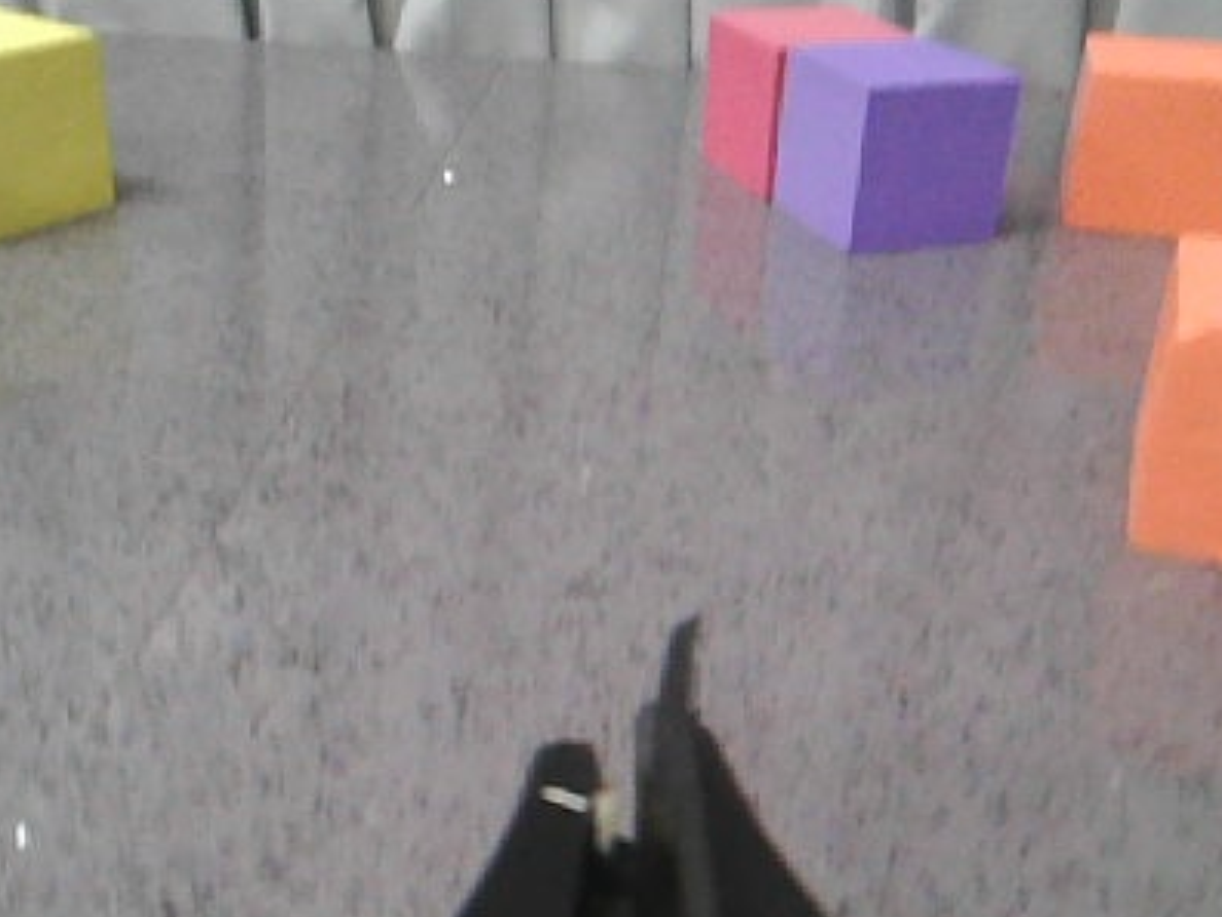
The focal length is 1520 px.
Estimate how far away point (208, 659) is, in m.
0.30
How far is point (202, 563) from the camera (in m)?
0.33
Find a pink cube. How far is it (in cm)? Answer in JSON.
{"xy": [751, 41], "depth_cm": 56.5}
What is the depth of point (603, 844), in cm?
9.6
